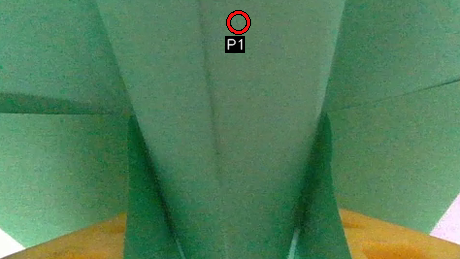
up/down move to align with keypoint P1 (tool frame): 55 mm up.
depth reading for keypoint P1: 59 mm.
